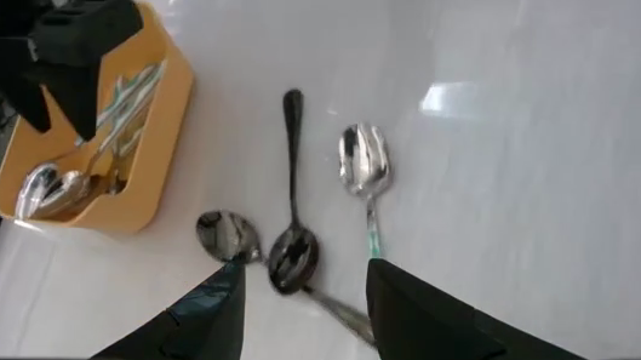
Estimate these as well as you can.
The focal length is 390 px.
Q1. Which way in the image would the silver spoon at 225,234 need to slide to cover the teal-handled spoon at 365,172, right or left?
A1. right

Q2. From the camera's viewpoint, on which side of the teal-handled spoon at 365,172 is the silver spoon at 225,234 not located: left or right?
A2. right

